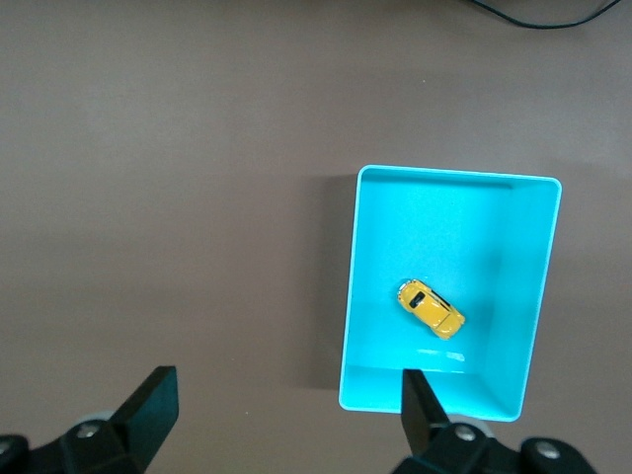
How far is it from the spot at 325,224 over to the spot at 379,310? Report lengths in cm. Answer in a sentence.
The distance from the spot at 325,224 to the spot at 379,310 is 15.5 centimetres.
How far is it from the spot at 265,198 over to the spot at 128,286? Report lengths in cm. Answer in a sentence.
The distance from the spot at 265,198 to the spot at 128,286 is 25.3 centimetres.
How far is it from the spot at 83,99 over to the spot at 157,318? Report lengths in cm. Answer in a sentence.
The distance from the spot at 83,99 to the spot at 157,318 is 34.0 centimetres.
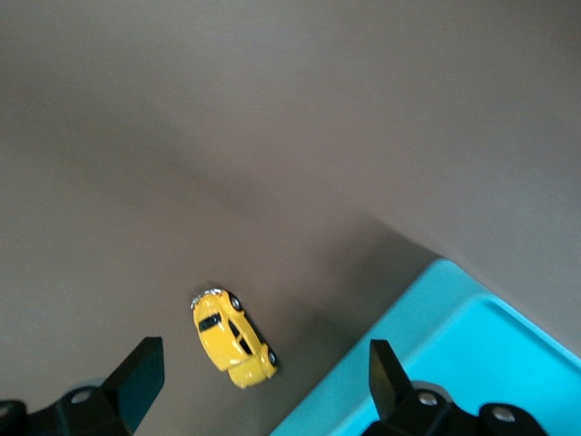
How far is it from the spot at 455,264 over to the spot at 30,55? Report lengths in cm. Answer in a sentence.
The distance from the spot at 455,264 to the spot at 30,55 is 42.7 centimetres.
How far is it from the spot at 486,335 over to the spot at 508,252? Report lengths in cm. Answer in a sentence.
The distance from the spot at 486,335 to the spot at 508,252 is 8.2 centimetres.
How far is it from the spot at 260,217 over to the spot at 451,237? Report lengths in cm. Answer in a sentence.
The distance from the spot at 260,217 to the spot at 451,237 is 17.3 centimetres.
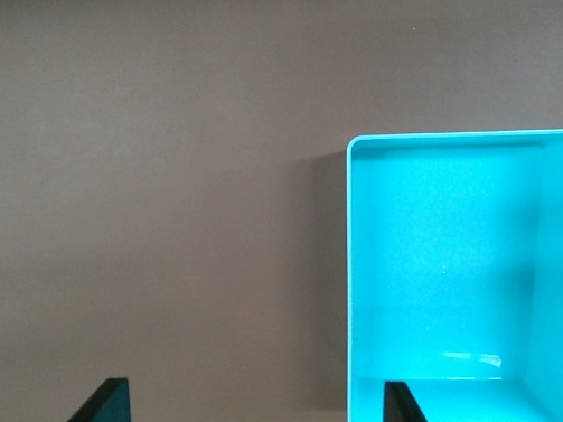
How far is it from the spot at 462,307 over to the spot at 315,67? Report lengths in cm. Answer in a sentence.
The distance from the spot at 462,307 to the spot at 315,67 is 34.0 centimetres.
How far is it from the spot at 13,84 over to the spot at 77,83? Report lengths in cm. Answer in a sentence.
The distance from the spot at 13,84 to the spot at 77,83 is 8.5 centimetres.
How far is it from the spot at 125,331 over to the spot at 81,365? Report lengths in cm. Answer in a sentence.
The distance from the spot at 125,331 to the spot at 81,365 is 8.7 centimetres.
